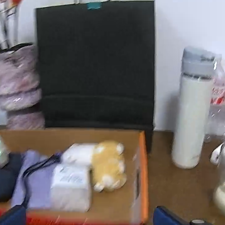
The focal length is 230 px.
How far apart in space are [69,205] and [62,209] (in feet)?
0.048

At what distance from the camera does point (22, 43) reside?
21.80 inches

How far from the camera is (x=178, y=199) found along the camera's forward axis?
36.5 centimetres

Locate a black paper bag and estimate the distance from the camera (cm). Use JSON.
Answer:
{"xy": [96, 65], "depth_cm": 45.4}

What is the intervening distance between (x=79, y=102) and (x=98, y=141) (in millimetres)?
98

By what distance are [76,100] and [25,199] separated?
234 mm

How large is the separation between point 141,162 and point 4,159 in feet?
0.813

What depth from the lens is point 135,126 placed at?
1.584 ft

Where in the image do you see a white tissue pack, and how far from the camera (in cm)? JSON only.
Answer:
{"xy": [71, 186], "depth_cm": 33.3}

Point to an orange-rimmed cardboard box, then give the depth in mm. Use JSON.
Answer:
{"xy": [141, 175], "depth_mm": 321}

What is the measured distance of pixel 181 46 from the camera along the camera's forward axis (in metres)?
0.510

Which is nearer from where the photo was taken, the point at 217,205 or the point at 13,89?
the point at 217,205

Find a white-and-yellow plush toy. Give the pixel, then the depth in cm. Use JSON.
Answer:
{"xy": [105, 163], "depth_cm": 38.0}

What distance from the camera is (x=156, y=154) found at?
49.2 centimetres

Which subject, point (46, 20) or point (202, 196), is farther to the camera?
point (46, 20)

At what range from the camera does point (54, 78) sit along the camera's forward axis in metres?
0.476

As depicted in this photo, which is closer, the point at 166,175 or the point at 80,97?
the point at 166,175

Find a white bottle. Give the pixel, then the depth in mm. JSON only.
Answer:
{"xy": [192, 108], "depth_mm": 397}

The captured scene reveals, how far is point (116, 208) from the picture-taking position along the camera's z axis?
1.125ft

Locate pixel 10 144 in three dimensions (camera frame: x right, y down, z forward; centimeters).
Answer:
(-23.1, 6.7, 47.7)

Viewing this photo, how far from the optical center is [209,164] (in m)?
0.454

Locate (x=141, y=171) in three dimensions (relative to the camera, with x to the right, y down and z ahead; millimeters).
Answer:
(45, 87, 331)
